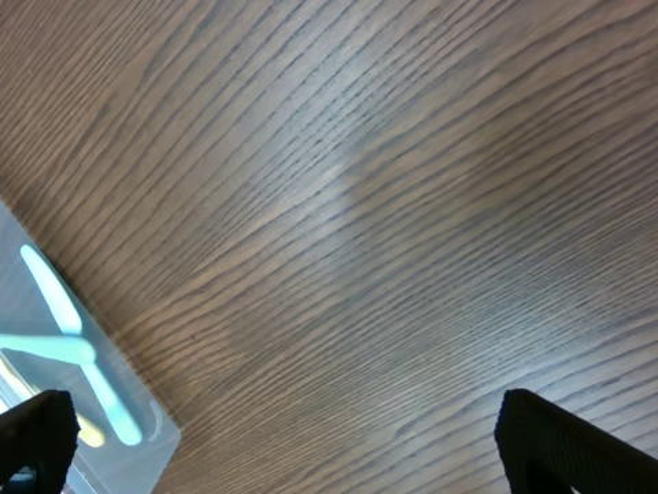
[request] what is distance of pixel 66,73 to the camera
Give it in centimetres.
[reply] 26.7 centimetres
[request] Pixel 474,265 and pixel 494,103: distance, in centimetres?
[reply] 8.8 centimetres
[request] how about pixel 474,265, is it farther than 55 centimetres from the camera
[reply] no
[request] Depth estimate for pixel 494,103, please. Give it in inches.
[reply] 9.3 inches
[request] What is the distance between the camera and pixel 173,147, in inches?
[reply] 10.7 inches
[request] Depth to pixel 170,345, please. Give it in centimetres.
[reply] 31.5 centimetres
